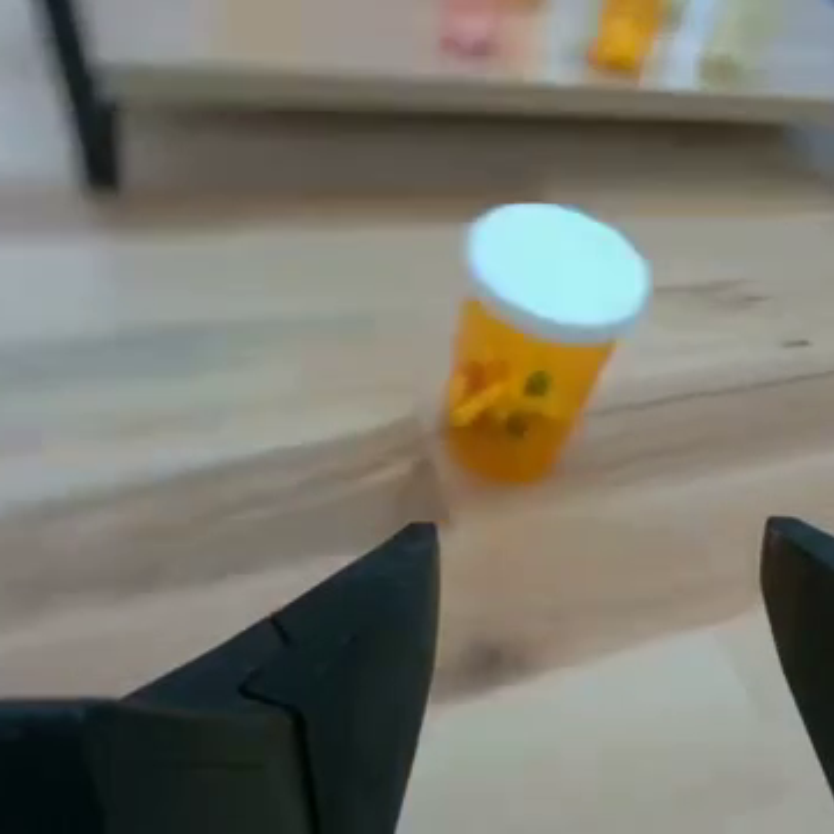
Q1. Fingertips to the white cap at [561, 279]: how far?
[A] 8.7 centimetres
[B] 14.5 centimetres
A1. A

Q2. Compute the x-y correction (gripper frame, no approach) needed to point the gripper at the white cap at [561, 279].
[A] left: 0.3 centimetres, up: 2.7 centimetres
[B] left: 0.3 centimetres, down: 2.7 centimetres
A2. A

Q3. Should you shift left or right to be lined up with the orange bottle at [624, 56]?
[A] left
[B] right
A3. B

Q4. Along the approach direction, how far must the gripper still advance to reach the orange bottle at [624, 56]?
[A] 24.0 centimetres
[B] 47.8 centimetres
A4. A

